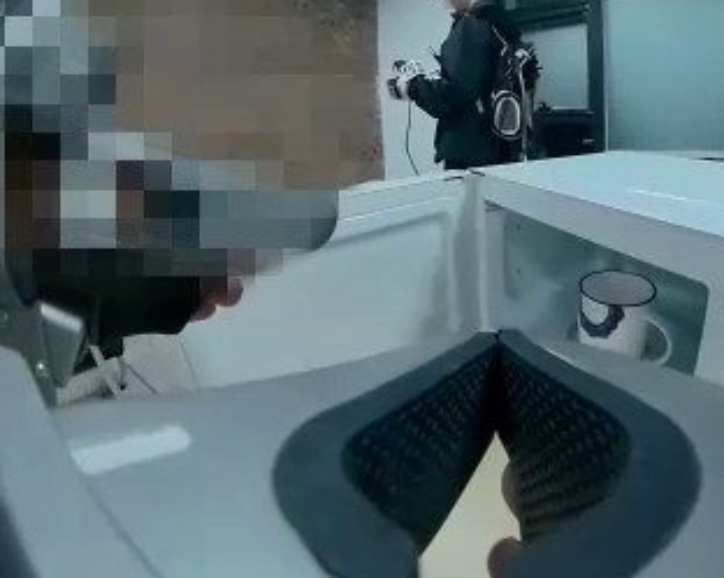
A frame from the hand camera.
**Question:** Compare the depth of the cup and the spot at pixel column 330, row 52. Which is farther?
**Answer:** The spot at pixel column 330, row 52.

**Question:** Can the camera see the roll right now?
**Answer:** Nope.

